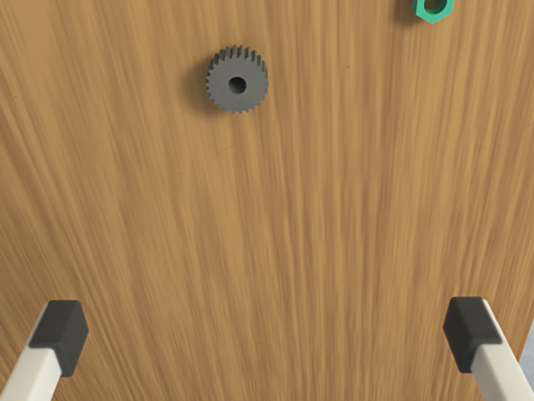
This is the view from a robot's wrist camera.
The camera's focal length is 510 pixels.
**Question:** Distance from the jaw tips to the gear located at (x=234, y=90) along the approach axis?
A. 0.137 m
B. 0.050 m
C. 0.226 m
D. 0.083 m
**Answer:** A. 0.137 m

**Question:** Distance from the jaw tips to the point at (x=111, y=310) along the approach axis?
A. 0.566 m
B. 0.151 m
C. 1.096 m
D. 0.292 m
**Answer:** B. 0.151 m

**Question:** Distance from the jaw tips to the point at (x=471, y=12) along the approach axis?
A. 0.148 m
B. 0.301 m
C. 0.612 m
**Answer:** A. 0.148 m

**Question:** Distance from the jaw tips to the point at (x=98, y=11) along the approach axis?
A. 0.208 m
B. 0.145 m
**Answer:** B. 0.145 m

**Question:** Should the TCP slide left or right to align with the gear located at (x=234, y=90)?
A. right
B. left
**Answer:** B. left

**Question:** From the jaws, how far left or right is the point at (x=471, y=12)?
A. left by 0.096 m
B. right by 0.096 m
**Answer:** B. right by 0.096 m

